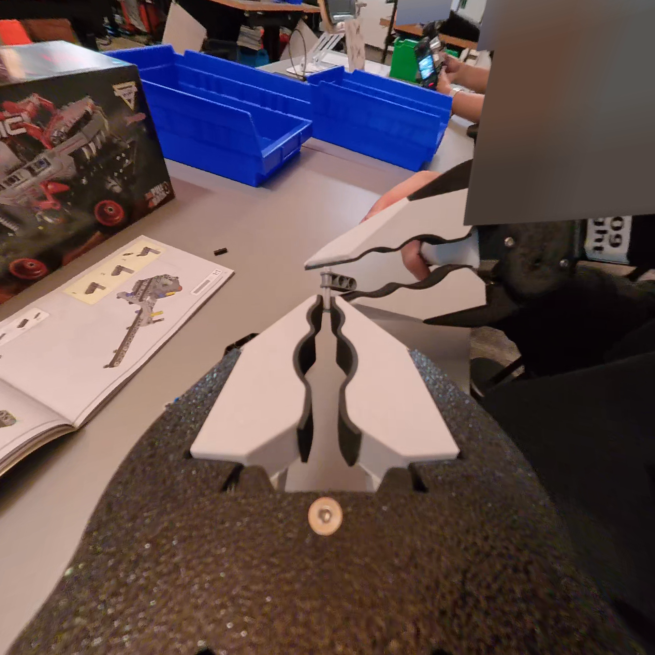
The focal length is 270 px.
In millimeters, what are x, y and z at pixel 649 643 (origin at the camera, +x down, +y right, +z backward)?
(125, 128, -109)

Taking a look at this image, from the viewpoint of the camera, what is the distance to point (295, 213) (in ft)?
1.360

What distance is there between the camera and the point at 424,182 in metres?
0.184

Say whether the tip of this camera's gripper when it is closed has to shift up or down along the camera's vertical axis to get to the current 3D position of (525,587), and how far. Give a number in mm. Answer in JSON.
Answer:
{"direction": "down", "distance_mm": 54}

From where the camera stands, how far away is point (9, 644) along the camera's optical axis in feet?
0.450

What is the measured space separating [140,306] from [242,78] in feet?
1.638

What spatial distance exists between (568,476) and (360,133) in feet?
2.139

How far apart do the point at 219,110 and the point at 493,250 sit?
39.4cm

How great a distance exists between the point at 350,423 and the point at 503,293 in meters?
0.147

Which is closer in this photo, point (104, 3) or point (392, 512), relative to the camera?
point (392, 512)

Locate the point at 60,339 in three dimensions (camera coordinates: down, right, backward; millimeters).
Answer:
(11, -229, -236)

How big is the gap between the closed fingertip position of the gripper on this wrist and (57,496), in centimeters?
21.1

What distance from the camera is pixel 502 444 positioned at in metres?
0.066

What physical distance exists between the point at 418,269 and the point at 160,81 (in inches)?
24.70

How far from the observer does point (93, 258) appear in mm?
302

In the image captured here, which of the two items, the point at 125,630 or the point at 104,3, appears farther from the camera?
the point at 104,3

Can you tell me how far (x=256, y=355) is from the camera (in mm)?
94

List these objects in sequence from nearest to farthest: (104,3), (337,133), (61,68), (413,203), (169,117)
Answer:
(413,203) → (61,68) → (169,117) → (337,133) → (104,3)

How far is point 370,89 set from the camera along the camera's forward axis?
0.677 metres

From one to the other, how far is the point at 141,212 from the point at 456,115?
3.254ft

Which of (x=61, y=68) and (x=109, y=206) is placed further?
(x=109, y=206)

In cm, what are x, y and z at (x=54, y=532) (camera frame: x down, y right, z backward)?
(12.2, -16.3, -16.4)

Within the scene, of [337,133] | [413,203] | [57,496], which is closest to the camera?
[413,203]

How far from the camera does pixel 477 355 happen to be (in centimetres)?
126.4

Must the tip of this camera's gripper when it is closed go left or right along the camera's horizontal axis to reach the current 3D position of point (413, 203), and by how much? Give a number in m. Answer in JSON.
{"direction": "right", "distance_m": 0.045}

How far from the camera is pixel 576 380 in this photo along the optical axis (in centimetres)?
18.4

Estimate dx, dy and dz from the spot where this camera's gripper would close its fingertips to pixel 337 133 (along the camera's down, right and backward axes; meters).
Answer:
(-0.406, 0.022, -0.442)
